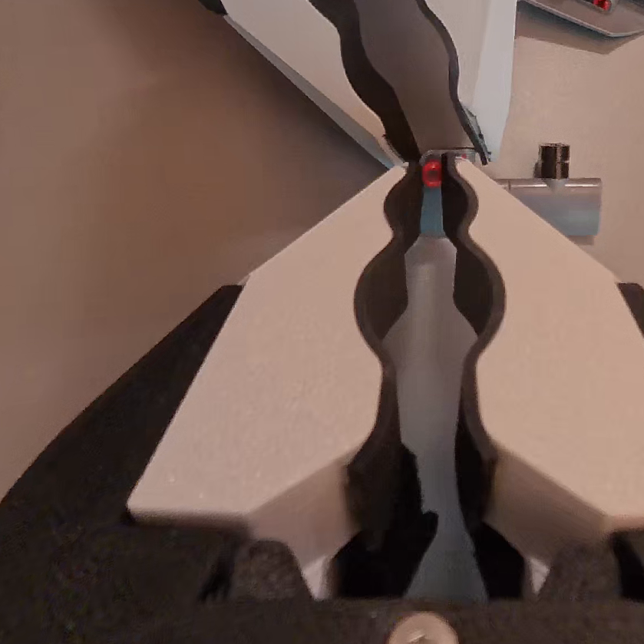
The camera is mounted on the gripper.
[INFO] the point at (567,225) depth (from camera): 15.5 centimetres
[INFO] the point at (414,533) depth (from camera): 15.2 centimetres
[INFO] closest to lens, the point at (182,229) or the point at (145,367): the point at (145,367)
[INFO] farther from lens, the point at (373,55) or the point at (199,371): the point at (373,55)
